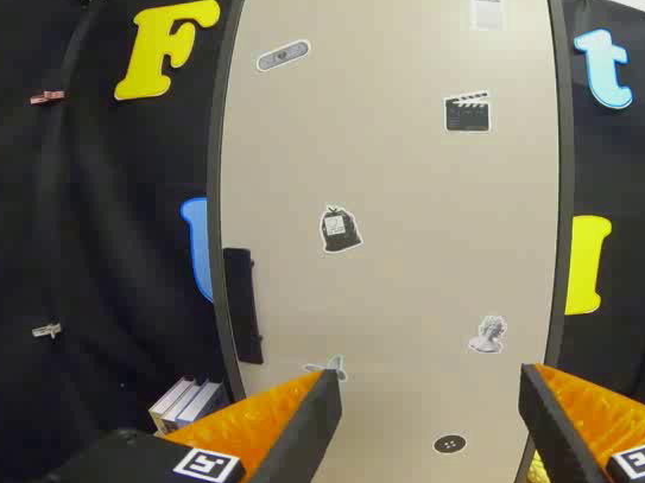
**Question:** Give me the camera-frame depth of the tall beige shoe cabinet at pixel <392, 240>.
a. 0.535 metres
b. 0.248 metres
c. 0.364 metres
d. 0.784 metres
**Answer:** c

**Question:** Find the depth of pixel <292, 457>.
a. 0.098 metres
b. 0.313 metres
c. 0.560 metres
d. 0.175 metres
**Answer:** a

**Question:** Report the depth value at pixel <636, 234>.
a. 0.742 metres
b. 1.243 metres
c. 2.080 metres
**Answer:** a

